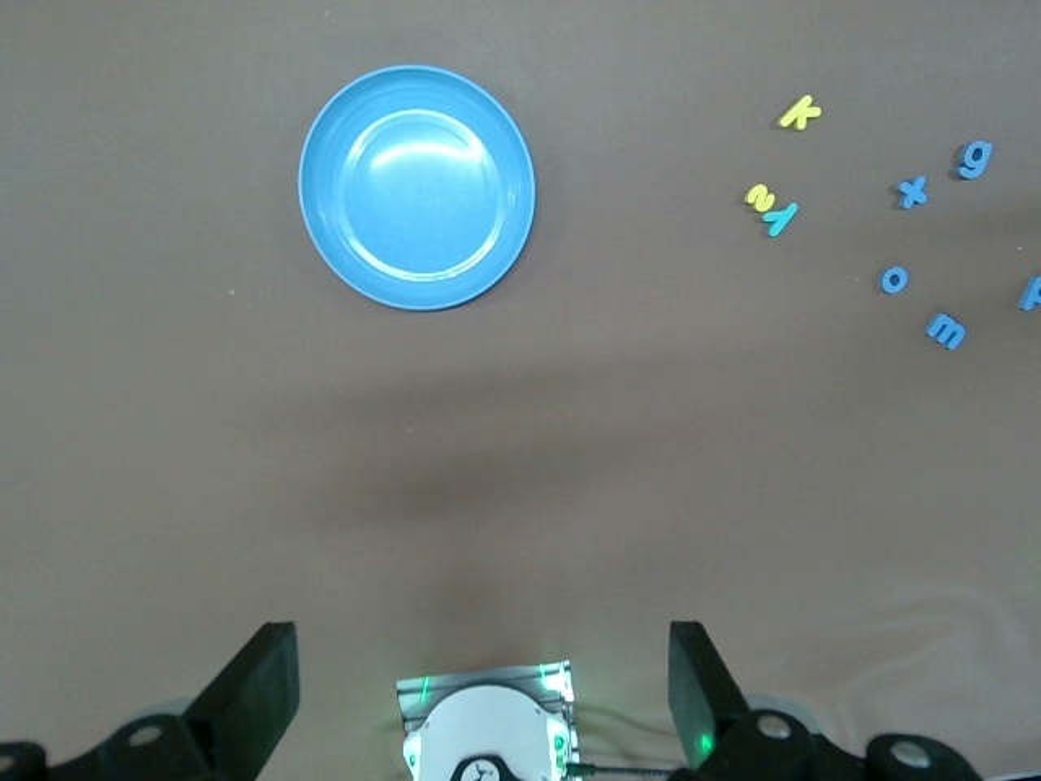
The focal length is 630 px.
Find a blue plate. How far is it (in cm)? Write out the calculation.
Position in the image: (417, 174)
Edges: (417, 65), (417, 308)
Apparent size = 308 - 65 = 243 px
Actual size ≈ 19.8 cm
Depth = focal length * actual size / apparent size = 630 * 19.8 / 243 = 51.3 cm
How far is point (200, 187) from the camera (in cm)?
53.8
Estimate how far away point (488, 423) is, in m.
0.620
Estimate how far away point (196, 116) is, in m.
0.522
